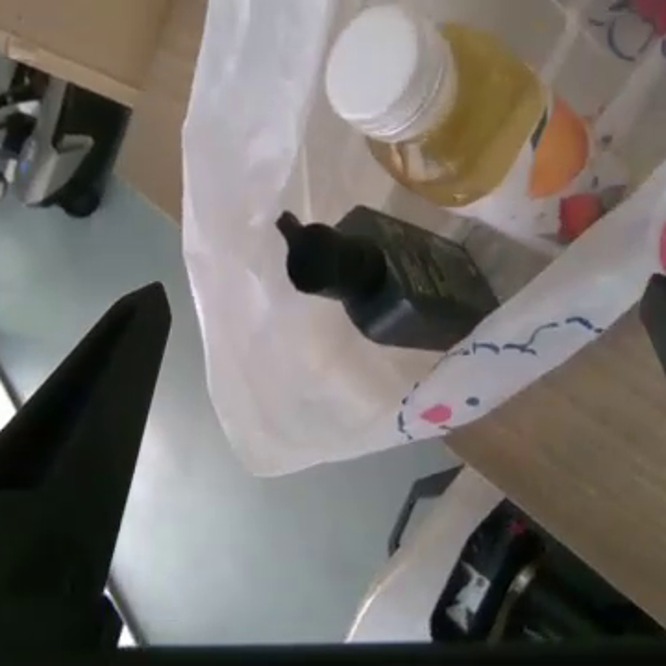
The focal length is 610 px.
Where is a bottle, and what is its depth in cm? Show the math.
Position in the image: (478, 139)
Endpoints: (423, 195), (495, 39)
Apparent size = √((495 − 423)² + (195 − 39)²) = 172 px
Real size ≈ 6.3 cm
Depth = focal length × real size / apparent size = 610 × 6.3 / 172 = 22.3 cm
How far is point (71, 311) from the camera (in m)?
2.232
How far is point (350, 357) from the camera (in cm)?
33.1
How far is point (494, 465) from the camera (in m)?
0.324
